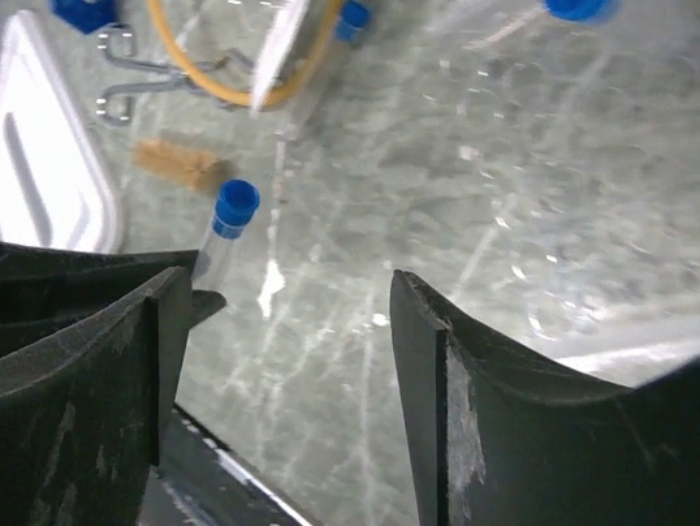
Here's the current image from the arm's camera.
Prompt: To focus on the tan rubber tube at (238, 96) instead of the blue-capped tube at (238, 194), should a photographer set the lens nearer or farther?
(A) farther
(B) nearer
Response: (A) farther

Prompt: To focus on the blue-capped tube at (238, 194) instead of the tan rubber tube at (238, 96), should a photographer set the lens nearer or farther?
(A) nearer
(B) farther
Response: (A) nearer

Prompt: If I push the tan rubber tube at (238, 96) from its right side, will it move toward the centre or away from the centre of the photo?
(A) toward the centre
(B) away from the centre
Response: (B) away from the centre

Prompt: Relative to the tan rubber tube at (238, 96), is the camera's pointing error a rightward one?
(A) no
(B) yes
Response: (B) yes

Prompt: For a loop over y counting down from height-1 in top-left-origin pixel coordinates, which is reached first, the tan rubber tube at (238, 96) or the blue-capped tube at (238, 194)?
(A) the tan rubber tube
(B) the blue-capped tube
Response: (B) the blue-capped tube

